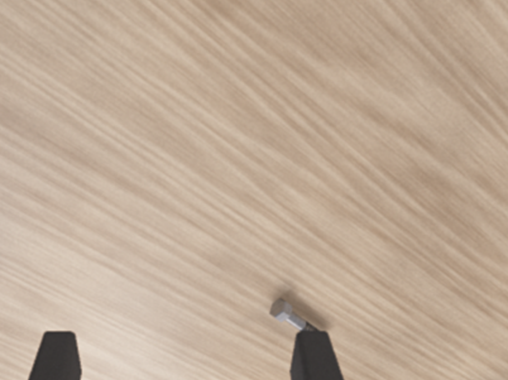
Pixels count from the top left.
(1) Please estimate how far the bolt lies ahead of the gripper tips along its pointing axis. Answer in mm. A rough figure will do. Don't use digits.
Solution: fifty-six millimetres
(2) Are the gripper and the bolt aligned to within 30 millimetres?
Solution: nope
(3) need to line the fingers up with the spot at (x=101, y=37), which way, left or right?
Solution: left
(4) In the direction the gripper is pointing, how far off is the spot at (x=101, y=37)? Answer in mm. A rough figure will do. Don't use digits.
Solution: sixty millimetres
